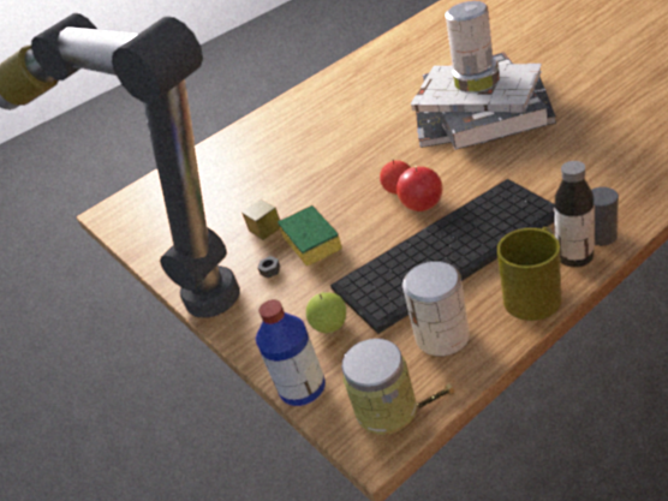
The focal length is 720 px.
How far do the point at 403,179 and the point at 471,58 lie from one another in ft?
0.935

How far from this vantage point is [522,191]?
3.791 ft

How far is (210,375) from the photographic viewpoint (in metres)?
1.912

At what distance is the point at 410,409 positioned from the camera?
2.856 feet

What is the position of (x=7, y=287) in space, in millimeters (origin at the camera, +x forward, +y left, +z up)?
(2456, 1126, -129)

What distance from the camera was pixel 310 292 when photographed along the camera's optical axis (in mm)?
1114

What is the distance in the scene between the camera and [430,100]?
1.347 metres

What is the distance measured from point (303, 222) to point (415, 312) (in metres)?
0.347

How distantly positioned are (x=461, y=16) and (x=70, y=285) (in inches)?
65.51

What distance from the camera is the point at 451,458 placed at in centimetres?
155.4

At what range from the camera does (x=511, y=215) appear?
1118 millimetres

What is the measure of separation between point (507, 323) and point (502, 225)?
192 mm

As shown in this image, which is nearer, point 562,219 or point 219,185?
point 562,219

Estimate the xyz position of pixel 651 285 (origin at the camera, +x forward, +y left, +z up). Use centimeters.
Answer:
(179.8, -79.5, -8.7)

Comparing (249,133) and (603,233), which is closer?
(603,233)

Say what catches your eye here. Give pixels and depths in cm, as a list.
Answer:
- sponge (310, 234): 117.0 cm
- book (491, 100): 129.6 cm
- mug (530, 282): 92.2 cm
- nut (269, 267): 115.8 cm

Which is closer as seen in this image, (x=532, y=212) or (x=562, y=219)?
(x=562, y=219)

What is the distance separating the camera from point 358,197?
127.8 cm
